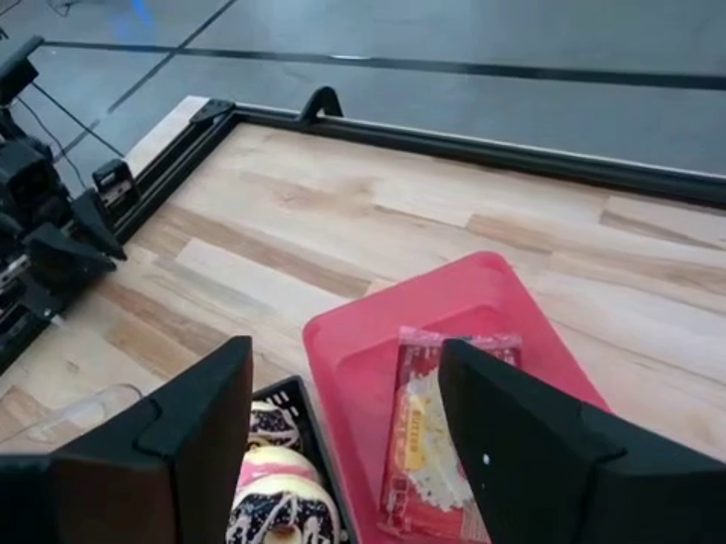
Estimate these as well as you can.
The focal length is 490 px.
lateral and vertical end effector move to the chocolate donut at (286, 513) (centimeters; positive means left and down): (2.1, 21.6)
the black basket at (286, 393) left-right offset from the jaws (centimeters; count left as positive): 2.4
the pink tray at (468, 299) along-axis offset from the gripper tips (centimeters): 33.2
TCP approach offset of the chocolate donut at (286, 513) (centimeters): 16.1
sideways move to the pink tray (centimeters; positive means left): -14.7
TCP vertical move in camera frame for the black basket: down
